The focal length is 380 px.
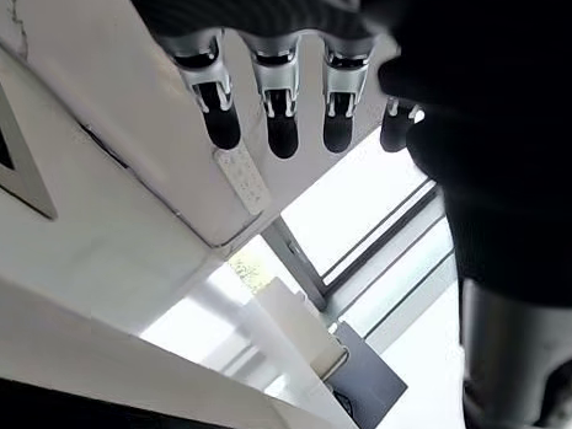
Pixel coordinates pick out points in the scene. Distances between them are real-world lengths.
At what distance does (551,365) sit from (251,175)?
0.89m

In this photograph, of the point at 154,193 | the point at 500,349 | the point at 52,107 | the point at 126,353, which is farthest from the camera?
the point at 154,193

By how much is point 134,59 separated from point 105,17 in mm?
70

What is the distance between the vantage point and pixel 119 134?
73.5 centimetres

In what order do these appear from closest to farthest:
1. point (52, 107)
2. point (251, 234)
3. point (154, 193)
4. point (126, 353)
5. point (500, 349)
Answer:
1. point (500, 349)
2. point (126, 353)
3. point (52, 107)
4. point (154, 193)
5. point (251, 234)

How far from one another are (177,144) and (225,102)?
2.226ft

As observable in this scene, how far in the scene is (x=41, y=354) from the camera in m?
0.19

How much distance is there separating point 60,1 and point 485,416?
0.71 m

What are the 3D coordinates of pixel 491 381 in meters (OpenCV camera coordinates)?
(0.041, 0.033, 0.071)

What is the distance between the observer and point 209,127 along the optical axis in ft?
0.57

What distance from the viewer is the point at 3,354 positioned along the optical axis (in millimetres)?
179

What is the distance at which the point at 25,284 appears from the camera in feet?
0.53

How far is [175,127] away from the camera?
2.566 feet

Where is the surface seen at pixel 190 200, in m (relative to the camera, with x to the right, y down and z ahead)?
(-0.210, -0.029, 0.890)

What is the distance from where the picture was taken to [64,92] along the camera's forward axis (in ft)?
2.15

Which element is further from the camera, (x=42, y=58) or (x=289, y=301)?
(x=289, y=301)

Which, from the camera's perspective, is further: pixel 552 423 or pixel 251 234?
pixel 251 234

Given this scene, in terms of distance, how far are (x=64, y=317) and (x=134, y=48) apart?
60.6 cm

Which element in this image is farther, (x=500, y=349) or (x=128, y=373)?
(x=128, y=373)

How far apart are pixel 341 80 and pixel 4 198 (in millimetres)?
162

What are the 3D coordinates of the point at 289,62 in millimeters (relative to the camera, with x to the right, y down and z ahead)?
(2, -56, 144)

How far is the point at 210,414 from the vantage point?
31.6 cm

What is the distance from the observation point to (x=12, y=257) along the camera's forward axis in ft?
0.54
